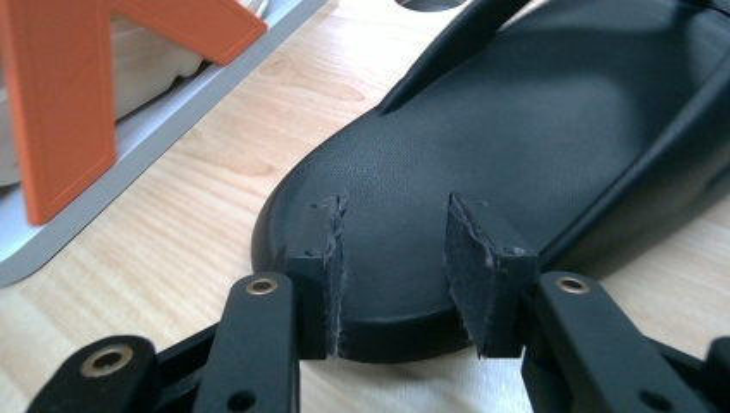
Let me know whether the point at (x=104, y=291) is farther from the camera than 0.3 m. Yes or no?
No

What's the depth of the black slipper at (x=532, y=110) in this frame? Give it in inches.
6.3 in

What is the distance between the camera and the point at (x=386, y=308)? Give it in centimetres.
9.6 cm

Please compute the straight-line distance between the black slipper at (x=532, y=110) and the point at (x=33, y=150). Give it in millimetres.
193 mm

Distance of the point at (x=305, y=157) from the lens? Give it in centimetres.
16.0 cm

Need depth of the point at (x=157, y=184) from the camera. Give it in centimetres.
16.8 cm

